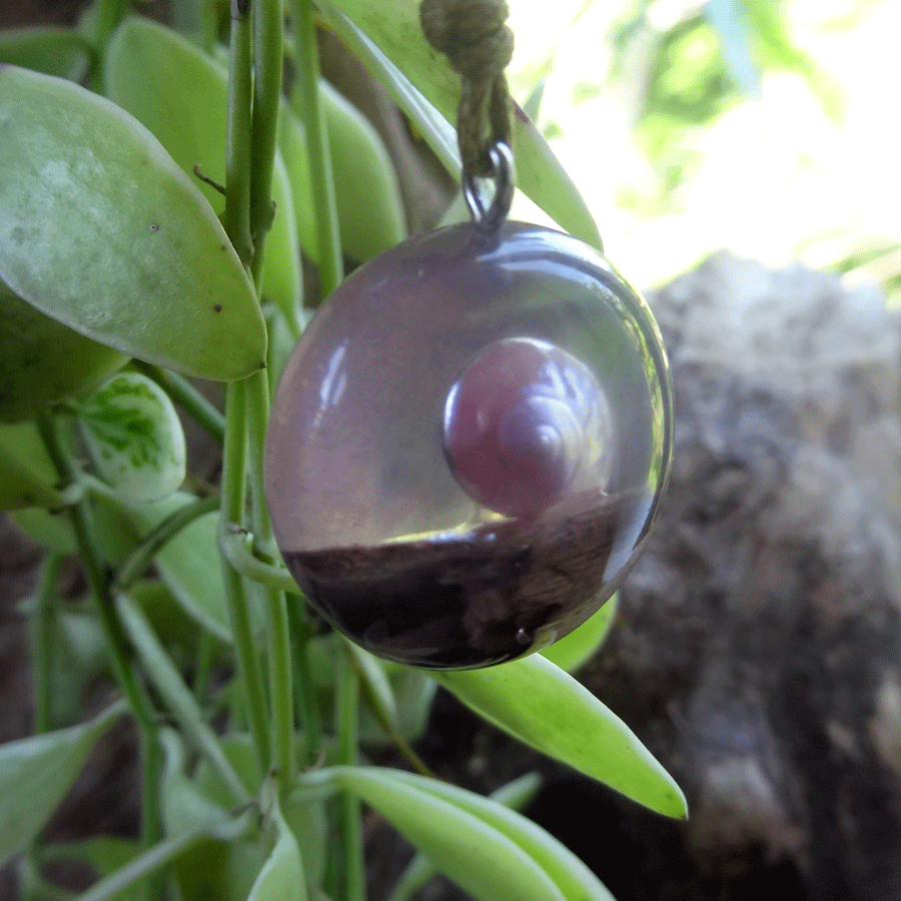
Query: Can I get the width of the round resin pendant at (x=470, y=444) in mm? Return JSON.
Result: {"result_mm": 28}
Query: The green leaf at (x=196, y=129) — real length in mm? Return JSON.
Result: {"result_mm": 27}
Query: What is the distance between the silver jump ring at (x=502, y=189) and the green leaf at (x=196, y=129), measured point to point in mm? Return JSON.
Result: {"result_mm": 36}
